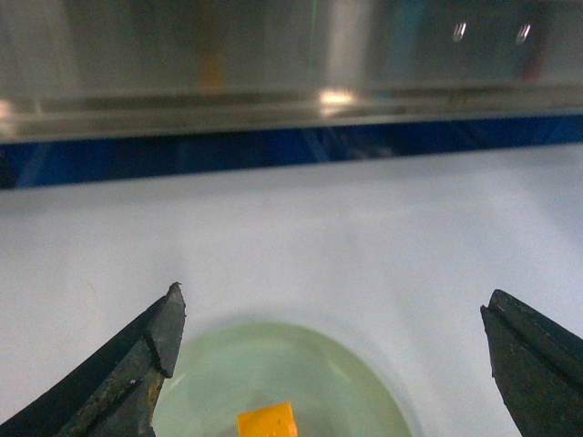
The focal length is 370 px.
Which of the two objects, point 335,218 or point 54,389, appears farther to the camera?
point 335,218

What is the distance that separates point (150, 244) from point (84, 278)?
0.055 meters

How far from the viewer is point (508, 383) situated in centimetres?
8.6

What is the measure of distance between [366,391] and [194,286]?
0.488 feet

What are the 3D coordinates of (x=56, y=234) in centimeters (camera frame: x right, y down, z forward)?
(-20.2, 0.6, 30.7)

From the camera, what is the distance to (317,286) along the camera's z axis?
303mm

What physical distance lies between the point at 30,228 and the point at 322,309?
0.830 feet

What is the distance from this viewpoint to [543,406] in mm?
81

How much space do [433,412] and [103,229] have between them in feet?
0.969

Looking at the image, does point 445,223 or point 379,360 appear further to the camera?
point 445,223

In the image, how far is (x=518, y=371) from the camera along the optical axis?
0.087 m

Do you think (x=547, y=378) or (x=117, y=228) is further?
(x=117, y=228)

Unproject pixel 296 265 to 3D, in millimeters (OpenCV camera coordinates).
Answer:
(-2, 33, 314)

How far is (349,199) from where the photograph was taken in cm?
37.5

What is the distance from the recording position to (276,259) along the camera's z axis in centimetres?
31.6

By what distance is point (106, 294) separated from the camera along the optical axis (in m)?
0.277

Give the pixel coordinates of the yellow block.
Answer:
(267, 421)

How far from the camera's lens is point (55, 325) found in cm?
25.8
